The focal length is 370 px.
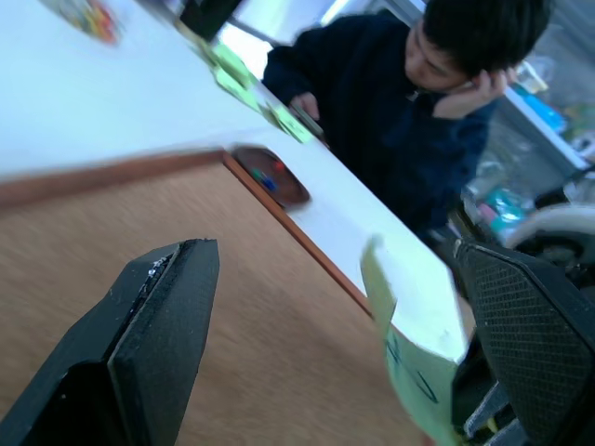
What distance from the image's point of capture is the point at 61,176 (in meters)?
0.19

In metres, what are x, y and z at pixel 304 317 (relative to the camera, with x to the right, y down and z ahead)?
(0.004, 0.064, 0.255)

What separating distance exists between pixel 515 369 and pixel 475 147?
82.3cm

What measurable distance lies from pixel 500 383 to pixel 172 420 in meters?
0.07

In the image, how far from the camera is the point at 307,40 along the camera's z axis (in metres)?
0.83

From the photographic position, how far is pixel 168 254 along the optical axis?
0.08 metres

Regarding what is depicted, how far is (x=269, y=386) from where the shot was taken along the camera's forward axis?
0.19m

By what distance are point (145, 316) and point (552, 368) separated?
0.238ft

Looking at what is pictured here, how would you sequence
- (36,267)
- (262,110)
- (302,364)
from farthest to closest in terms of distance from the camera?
(262,110) → (302,364) → (36,267)

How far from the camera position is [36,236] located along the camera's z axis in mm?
161

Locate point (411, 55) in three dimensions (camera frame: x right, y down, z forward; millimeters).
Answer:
(225, -339, 724)

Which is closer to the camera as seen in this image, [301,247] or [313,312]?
[313,312]

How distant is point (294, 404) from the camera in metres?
0.20

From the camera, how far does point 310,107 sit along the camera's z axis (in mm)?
809

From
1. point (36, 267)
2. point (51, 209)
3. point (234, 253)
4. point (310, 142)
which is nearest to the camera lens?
point (36, 267)

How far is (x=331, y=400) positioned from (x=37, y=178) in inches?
7.86

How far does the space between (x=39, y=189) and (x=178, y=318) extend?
0.498ft

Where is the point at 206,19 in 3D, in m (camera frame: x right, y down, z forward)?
(-0.135, -0.304, 0.536)

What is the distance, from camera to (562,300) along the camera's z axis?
0.07 m

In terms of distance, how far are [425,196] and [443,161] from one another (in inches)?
3.36

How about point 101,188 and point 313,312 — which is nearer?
point 101,188

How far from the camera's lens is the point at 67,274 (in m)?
0.16

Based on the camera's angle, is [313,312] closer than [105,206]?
No
